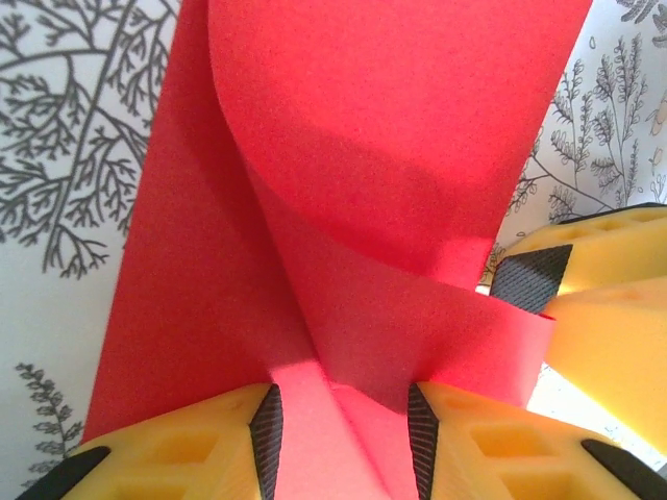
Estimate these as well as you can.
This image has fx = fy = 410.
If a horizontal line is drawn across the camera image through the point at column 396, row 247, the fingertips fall below it.
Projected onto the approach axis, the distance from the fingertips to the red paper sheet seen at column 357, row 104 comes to 1.8 cm.
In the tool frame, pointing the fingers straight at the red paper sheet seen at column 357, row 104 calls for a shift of 0.2 cm to the right and 6.3 cm up.
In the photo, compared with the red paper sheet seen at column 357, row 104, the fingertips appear lower.
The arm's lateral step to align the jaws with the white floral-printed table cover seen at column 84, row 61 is 3.7 cm to the left.
